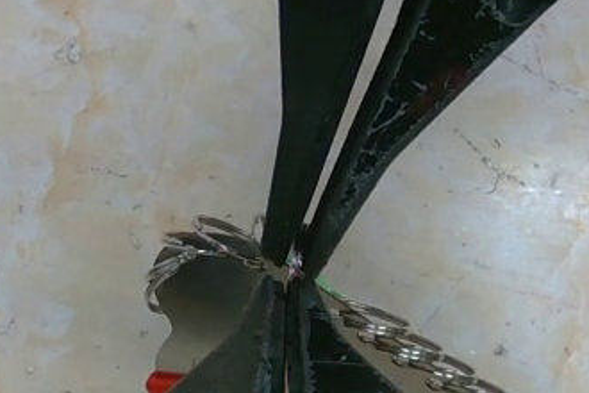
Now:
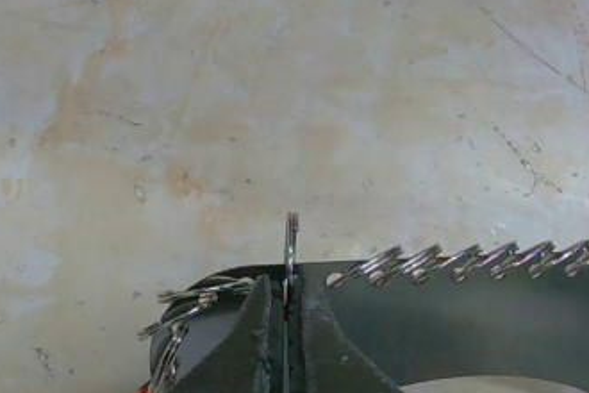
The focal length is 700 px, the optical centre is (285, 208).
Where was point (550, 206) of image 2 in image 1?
[513, 200]
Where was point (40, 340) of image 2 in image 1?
[67, 384]
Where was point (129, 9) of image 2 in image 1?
[104, 65]
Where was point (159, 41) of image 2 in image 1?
[135, 92]
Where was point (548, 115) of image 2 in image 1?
[506, 108]
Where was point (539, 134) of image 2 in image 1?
[499, 129]
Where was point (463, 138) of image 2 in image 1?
[424, 144]
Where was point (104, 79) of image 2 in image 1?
[91, 137]
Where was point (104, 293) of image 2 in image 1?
[116, 336]
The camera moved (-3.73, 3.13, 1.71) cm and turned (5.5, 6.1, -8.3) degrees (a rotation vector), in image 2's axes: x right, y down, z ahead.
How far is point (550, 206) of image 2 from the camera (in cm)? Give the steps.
Match in image 1: (513, 200)
Lens distortion: small
With the camera's turn undone = (513, 200) rotated by (-5.5, -6.1, 8.3) degrees = (428, 293)
Disparity in x = 428 − 550 = -122 px
Pixels from centre = 428 − 285 = 143 px
Depth = (focal length × move right − pixels from centre × move ahead) ÷ disparity = (700 × (-3.73) − 143 × 1.71) ÷ (-122) = (-2611 − 244.53) ÷ (-122) = -2855.53 ÷ (-122) = 23.4 cm
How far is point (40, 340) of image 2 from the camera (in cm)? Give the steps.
Match in image 1: (67, 384)
Lens distortion: small
With the camera's turn undone = (67, 384) rotated by (-5.5, -6.1, 8.3) degrees = (-56, 425)
Disparity in x = -56 − 40 = -96 px
Pixels from centre = -56 − 285 = -341 px
Depth = (focal length × move right − pixels from centre × move ahead) ÷ disparity = (700 × (-3.73) − (-341) × 1.71) ÷ (-96) = (-2611 − (-583.11)) ÷ (-96) = -2027.89 ÷ (-96) = 21.1 cm
